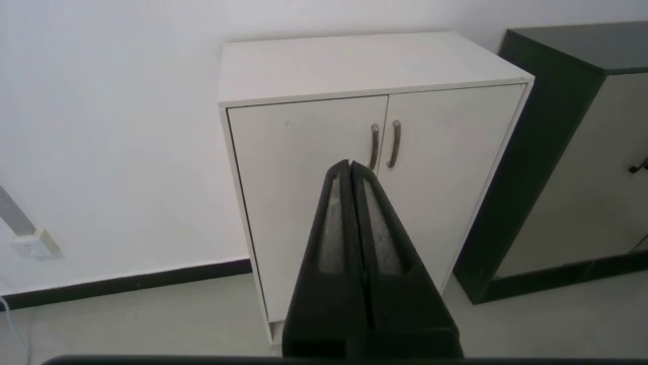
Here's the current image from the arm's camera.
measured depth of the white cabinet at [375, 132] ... 51 centimeters
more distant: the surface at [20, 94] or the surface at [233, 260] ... The surface at [233, 260]
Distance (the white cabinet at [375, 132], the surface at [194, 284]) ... 84 centimeters
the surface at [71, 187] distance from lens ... 79 centimeters
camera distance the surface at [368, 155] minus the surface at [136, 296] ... -48 centimeters
